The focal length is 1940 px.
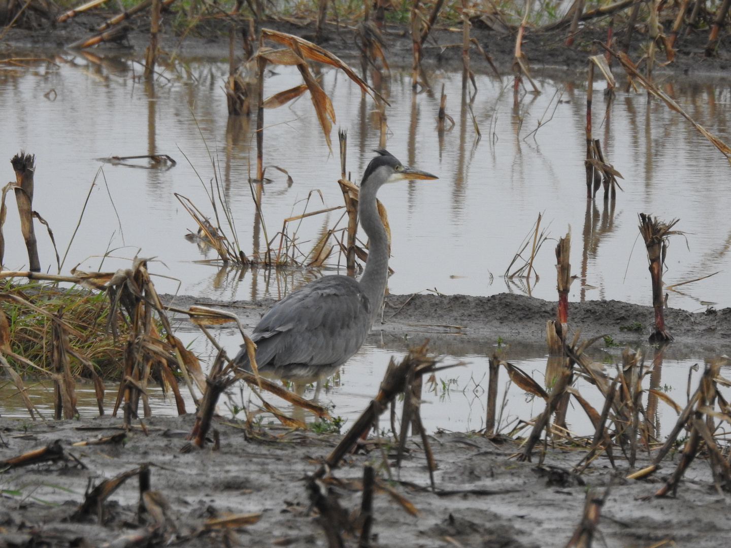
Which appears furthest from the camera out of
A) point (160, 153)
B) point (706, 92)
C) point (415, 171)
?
point (706, 92)

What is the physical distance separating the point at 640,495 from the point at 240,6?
97.4ft

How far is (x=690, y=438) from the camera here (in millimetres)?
6570

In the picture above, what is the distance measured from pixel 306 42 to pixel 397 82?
20605mm

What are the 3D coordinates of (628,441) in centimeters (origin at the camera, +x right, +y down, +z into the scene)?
(115, 73, 848)

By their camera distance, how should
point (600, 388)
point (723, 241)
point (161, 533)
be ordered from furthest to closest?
1. point (723, 241)
2. point (600, 388)
3. point (161, 533)

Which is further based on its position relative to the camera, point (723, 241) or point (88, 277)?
point (723, 241)

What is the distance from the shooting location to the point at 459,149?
24797 millimetres

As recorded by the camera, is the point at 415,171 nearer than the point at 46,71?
Yes

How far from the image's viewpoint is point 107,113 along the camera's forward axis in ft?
90.1

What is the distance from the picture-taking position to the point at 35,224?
672 inches

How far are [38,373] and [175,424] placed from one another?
266 centimetres

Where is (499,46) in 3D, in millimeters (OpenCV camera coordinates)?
(2678, -4547, 38875)

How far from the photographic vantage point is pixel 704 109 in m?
29.7

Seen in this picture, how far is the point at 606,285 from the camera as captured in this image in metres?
15.1

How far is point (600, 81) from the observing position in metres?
36.4

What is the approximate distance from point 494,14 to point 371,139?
13180 mm

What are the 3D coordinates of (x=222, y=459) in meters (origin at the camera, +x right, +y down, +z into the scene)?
(-0.54, 0.70, 7.32)

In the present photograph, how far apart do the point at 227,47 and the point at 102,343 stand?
97.0 ft

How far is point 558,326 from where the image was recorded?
10.9 m

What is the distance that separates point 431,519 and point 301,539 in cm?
63

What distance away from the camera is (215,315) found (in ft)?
27.1

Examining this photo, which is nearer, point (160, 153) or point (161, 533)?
point (161, 533)
